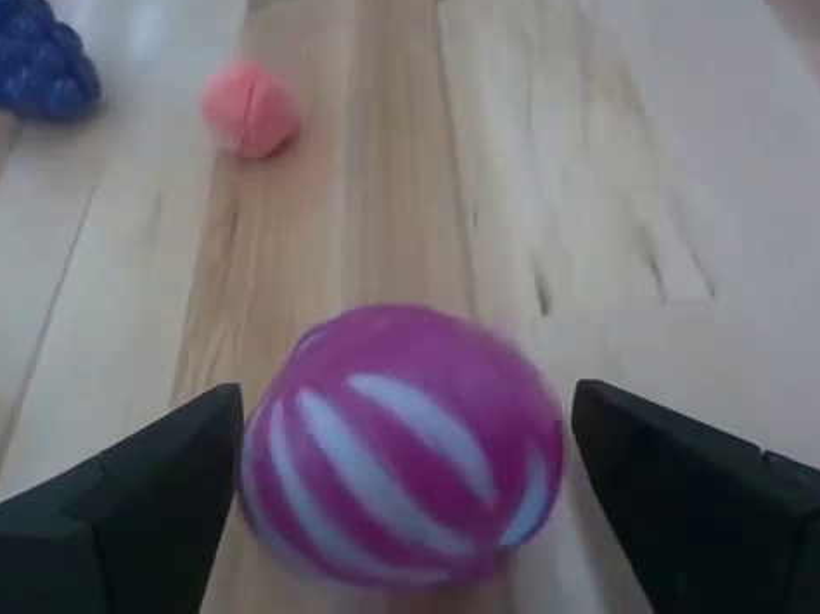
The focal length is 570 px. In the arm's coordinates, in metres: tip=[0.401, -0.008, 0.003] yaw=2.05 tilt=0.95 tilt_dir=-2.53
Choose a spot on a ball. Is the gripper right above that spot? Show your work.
Ball: at (402, 443)
Spot straight below the gripper: (411, 402)
Offset right in the picture: about 0.000 m
Offset up in the picture: about -0.016 m
Picture right, in the arm's axes = (cos(yaw), sin(yaw)) = (cos(2.05), sin(2.05)) = (-0.461, 0.887)
Picture up, in the arm's axes = (-sin(yaw), cos(yaw)) = (-0.887, -0.461)
Move = offset right * picture right + offset up * picture up = 0.000 * (-0.461, 0.887) + (-0.016) * (-0.887, -0.461) = (0.014, 0.007) m
Goal = tip + move = (0.401, -0.008) + (0.014, 0.007) = (0.415, -0.001) m
Length of the move = sqrt(0.014^2 + 0.007^2) = 0.016 m
Lined up (within 0.02 m)? 0.016 < 0.02, so yes
